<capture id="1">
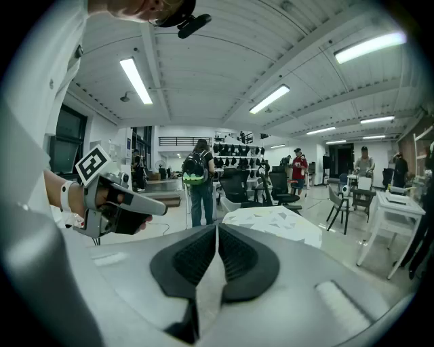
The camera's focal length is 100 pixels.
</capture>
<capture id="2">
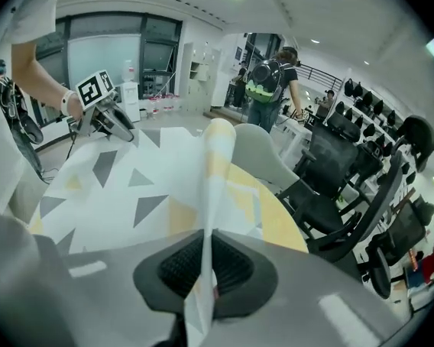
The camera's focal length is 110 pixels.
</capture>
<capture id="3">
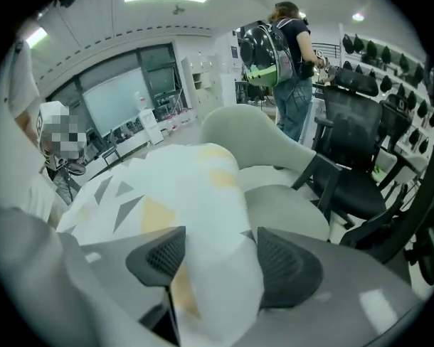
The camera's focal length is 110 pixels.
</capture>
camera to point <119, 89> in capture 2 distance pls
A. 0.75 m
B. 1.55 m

B

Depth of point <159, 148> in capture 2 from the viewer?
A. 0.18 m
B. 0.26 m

B

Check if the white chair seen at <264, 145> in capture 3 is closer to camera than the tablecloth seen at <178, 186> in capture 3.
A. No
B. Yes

A

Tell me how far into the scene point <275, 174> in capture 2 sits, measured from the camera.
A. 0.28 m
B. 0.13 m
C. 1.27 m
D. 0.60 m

D

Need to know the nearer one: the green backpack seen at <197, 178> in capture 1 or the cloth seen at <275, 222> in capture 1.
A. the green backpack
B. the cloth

B

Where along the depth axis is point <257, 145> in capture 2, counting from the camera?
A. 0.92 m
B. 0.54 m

B

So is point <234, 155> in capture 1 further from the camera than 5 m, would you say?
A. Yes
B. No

B

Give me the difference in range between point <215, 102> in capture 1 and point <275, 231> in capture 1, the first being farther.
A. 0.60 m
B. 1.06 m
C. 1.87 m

C

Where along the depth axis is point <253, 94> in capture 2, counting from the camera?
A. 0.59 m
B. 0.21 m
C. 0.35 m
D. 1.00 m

D

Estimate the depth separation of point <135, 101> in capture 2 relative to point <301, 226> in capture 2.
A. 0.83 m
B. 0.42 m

A

